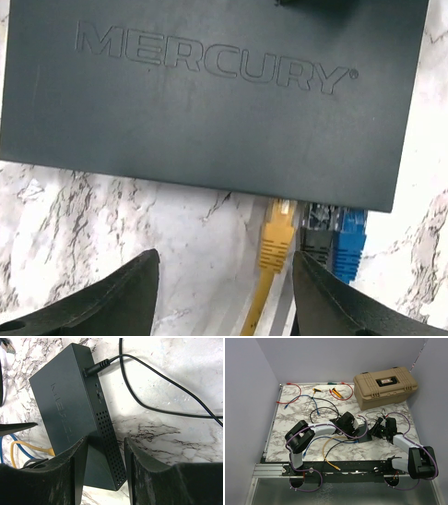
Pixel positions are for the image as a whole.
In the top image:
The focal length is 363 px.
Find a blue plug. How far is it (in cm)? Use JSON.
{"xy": [347, 242], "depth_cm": 16.2}
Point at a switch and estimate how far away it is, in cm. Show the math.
Location: (211, 90)
Edge pixels: (7, 50), (409, 100)
Size in the image = √((409 − 7)² + (100 − 50)²) = 405 px
Real size ≈ 15.9 cm
Depth = focal length × real size ÷ size in the image = 363 × 15.9 ÷ 405 = 14.3 cm
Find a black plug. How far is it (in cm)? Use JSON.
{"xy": [315, 239], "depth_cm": 16.2}
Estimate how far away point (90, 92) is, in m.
0.136
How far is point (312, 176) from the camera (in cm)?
14.8
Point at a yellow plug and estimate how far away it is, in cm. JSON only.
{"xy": [275, 239], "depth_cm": 16.0}
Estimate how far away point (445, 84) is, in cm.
17.5
